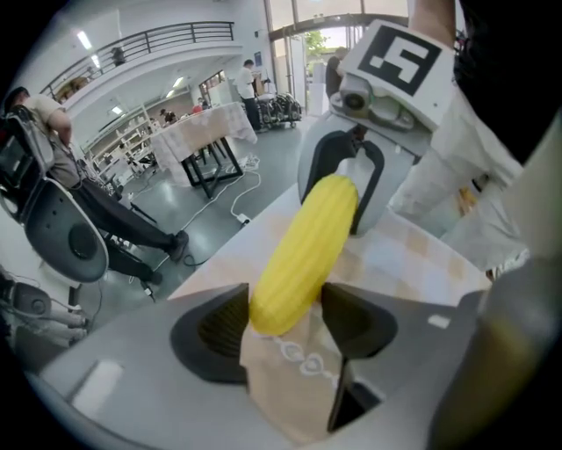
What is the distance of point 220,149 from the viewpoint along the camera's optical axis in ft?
5.80

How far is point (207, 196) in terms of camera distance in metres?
1.25

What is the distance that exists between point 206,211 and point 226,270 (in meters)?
1.21

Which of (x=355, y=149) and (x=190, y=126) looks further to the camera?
(x=190, y=126)

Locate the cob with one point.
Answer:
(307, 250)

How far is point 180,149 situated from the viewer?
2.396ft

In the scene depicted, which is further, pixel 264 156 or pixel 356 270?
pixel 264 156

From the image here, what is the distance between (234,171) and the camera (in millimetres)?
1483

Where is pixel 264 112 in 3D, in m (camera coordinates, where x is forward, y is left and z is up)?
(2.166, 0.350, 2.095)

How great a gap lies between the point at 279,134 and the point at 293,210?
251.4cm

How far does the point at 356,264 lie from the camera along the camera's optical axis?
0.12 m

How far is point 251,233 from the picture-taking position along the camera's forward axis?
0.496ft

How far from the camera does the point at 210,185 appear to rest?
1.31 meters

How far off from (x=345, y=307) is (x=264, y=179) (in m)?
1.38

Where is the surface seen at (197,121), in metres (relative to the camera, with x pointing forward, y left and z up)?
(0.728, 0.618, 0.703)

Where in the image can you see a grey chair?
(61, 238)

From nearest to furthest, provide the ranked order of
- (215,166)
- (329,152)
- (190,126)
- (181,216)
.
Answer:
(329,152) < (190,126) < (181,216) < (215,166)

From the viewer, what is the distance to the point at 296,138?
6.599ft

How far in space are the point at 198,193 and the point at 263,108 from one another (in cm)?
212.0
